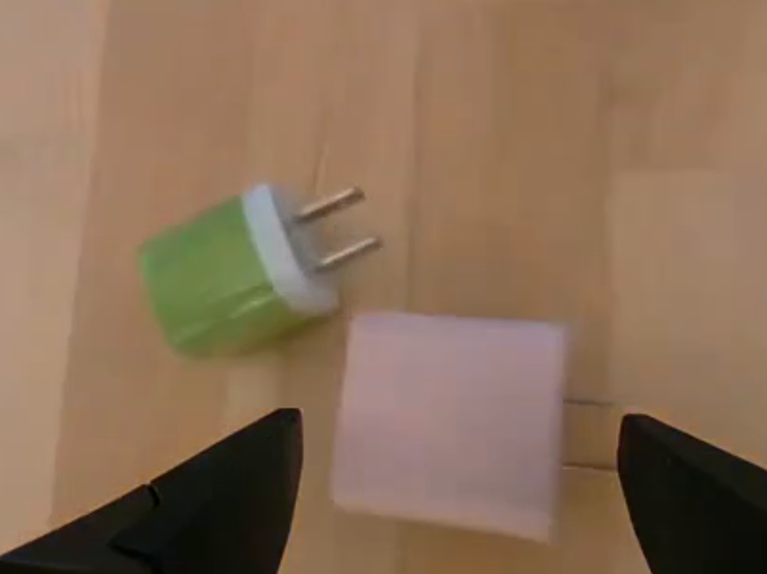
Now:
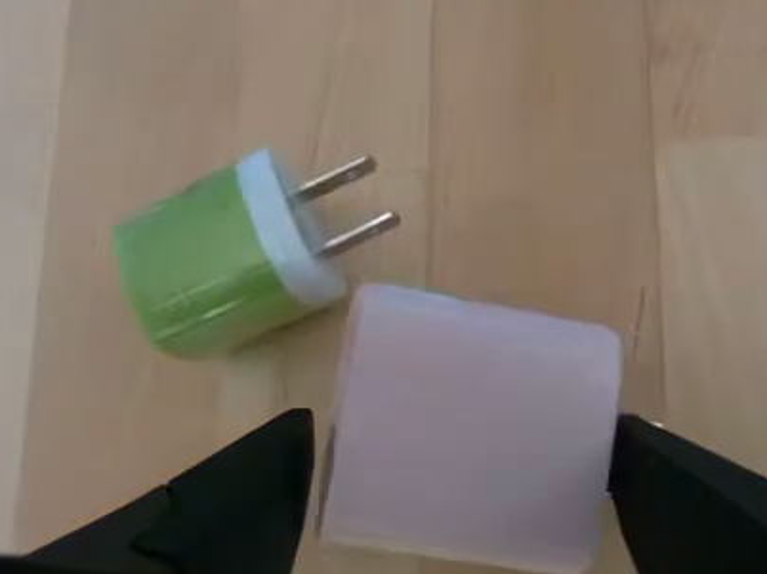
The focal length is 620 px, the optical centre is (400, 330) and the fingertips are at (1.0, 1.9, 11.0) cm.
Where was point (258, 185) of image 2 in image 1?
[260, 214]
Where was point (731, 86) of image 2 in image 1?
[678, 125]
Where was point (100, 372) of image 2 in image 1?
[126, 370]
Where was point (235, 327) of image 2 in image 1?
[242, 333]
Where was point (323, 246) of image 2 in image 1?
[317, 265]
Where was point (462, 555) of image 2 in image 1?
[441, 517]
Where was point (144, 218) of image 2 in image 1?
[163, 240]
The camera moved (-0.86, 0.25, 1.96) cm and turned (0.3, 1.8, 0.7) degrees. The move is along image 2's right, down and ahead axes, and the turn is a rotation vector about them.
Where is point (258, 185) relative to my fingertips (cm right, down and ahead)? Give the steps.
Same point in image 1: (260, 214)
Lens distortion: small
Corrected for the turn = (260, 214) rotated by (-0.3, -1.8, -0.7) degrees = (238, 218)
Parallax in y = 218 - 185 = 33 px
Pixels from centre = 218 - 330 = -112 px
Depth = (focal length · move down - pixels from centre · move ahead) / parallax = (620 · 0.25 - (-112) · 1.96) / 33 = (155 - (-219.52)) / 33 = 374.52 / 33 = 11.3 cm
Right of the camera = (x - centre x) · depth / focal length = (258 - 400) · 11.3 / 620 = -2.6 cm
Down from the camera = (y - centre y) · depth / focal length = (185 - 330) · 11.3 / 620 = -2.6 cm
From the fingertips = (right, down, depth) - fingertips = (-2.6, -2.6, 11.3) - (1.0, 1.9, 11.0) = (-3.6, -4.5, 0.3) cm
Between the fingers? no
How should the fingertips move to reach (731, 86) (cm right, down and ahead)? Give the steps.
Same point in image 1: (678, 125)
Lens distortion: small
Corrected for the turn = (678, 125) rotated by (-0.3, -1.8, -0.7) degrees = (652, 128)
Parallax in x = 652 - 731 = -79 px
Pixels from centre = 652 - 400 = 252 px
Depth = (focal length · move right - pixels from centre · move ahead) / parallax = (620 · (-0.86) - 252 · 1.96) / (-79) = (-533.2 - 493.92) / (-79) = -1027.12 / (-79) = 13.0 cm
Right of the camera = (x - centre x) · depth / focal length = (731 - 400) · 13.0 / 620 = 6.9 cm
Down from the camera = (y - centre y) · depth / focal length = (86 - 330) · 13.0 / 620 = -5.1 cm
From the fingertips = (right, down, depth) - fingertips = (6.9, -5.1, 13.0) - (1.0, 1.9, 11.0) = (5.9, -7.0, 2.0) cm
Between the fingers? no
